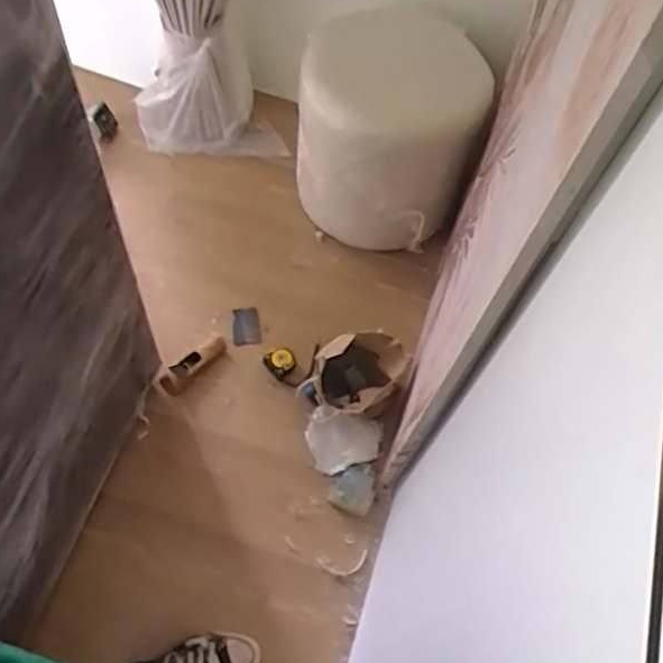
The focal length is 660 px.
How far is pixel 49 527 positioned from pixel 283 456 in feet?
1.639

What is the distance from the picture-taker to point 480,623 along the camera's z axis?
954 mm

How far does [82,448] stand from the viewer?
1204 mm

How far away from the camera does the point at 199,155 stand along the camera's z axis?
180.9 centimetres

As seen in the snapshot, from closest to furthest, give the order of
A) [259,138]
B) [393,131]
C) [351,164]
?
[393,131] < [351,164] < [259,138]

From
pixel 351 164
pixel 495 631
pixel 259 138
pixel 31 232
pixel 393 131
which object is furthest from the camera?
pixel 259 138

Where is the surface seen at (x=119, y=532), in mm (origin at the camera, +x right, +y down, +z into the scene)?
(-448, 425, 1420)

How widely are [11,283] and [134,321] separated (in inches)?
19.50

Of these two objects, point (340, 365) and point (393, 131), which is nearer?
point (393, 131)

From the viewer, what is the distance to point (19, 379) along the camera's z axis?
91.4cm

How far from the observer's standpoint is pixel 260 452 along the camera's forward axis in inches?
59.19

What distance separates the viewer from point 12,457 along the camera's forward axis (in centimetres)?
97.5

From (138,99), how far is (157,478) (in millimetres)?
1087

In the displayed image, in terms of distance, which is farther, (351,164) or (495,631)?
(351,164)

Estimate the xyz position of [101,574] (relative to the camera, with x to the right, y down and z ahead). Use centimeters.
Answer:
(-48.3, 51.1, 141.2)

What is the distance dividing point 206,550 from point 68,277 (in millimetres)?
740

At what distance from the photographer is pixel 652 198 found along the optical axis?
0.543 meters

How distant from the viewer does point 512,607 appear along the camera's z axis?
90.8 centimetres

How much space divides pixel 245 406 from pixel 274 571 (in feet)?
1.201

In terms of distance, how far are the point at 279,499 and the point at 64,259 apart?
775 mm

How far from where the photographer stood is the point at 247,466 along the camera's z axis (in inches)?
58.52

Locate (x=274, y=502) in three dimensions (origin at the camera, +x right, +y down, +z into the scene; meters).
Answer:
(-0.124, 0.371, 1.455)
